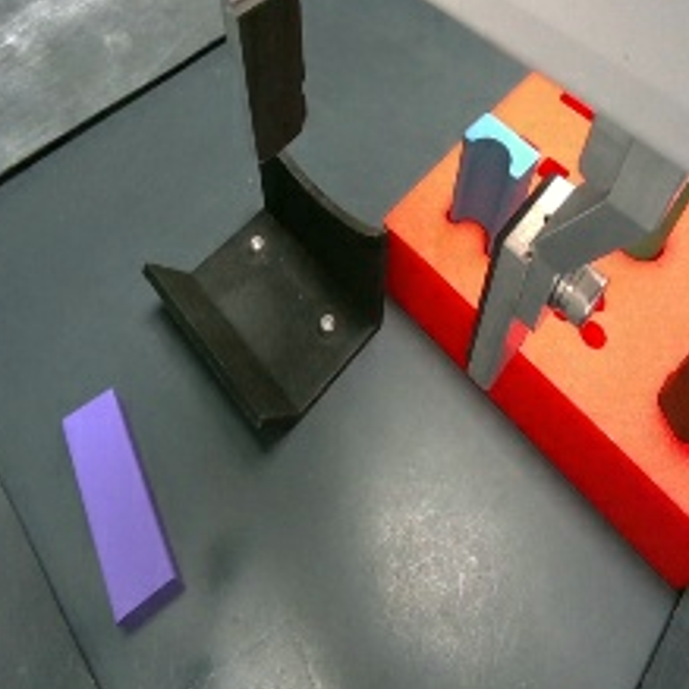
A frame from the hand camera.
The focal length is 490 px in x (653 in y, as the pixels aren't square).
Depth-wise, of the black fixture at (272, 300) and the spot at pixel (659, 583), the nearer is the spot at pixel (659, 583).
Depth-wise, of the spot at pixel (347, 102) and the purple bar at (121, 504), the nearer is the purple bar at (121, 504).
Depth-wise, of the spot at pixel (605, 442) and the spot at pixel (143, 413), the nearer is the spot at pixel (605, 442).
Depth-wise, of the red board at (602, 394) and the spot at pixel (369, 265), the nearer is the red board at (602, 394).
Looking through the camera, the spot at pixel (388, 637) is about 26.3 centimetres away.
